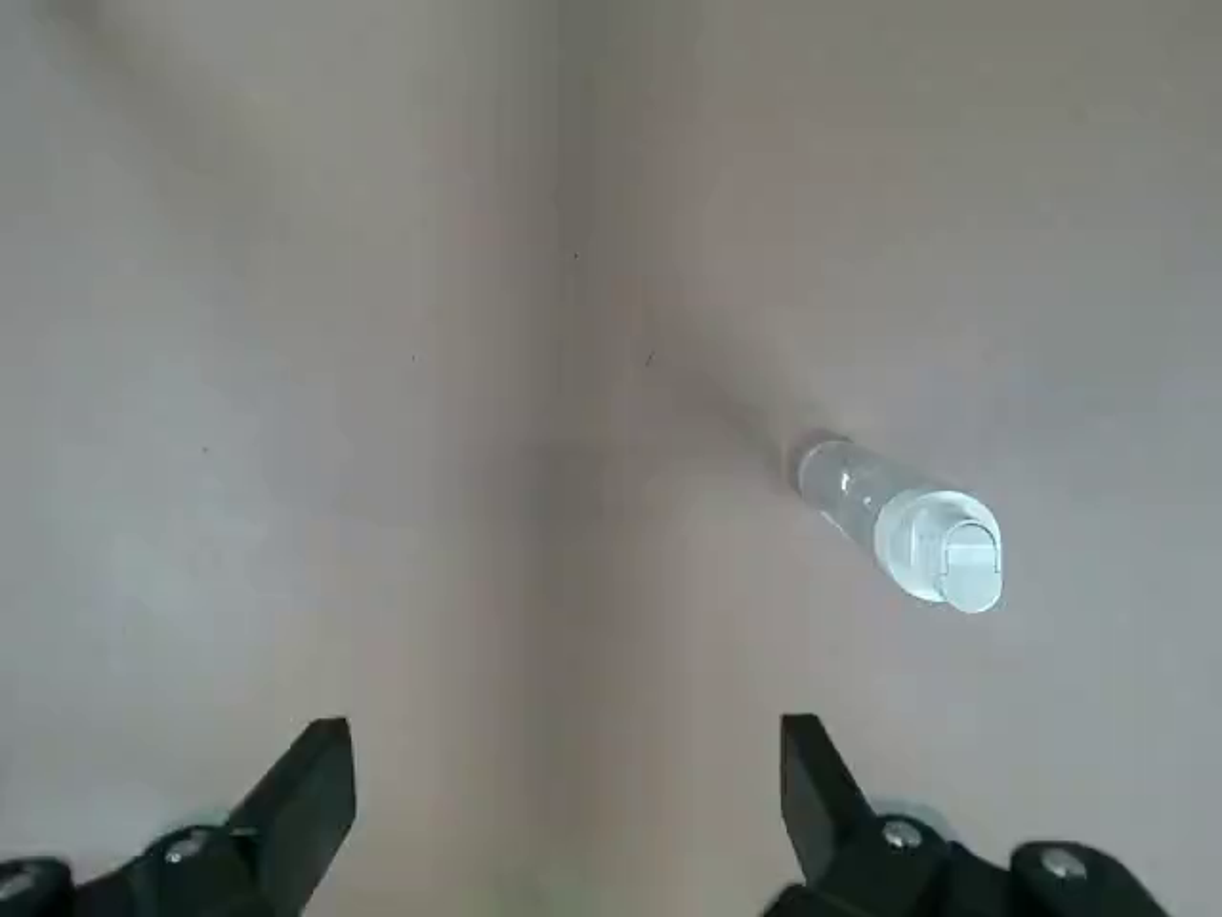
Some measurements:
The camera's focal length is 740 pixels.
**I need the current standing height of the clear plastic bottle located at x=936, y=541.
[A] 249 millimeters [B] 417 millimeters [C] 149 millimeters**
A

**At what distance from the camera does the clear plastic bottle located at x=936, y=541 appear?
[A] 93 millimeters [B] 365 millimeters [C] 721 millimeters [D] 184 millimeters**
B

